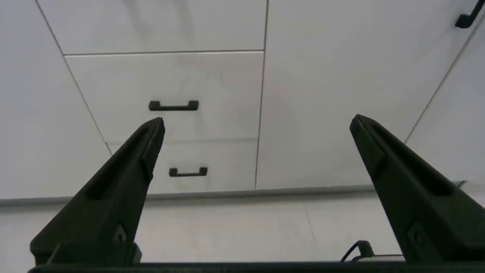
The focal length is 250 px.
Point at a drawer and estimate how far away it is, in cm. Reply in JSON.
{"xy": [123, 80], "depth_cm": 49.1}
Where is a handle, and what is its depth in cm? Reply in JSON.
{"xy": [465, 20], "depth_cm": 43.6}
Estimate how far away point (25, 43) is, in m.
0.44
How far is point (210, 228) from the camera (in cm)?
75.5
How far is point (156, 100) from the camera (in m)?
0.52
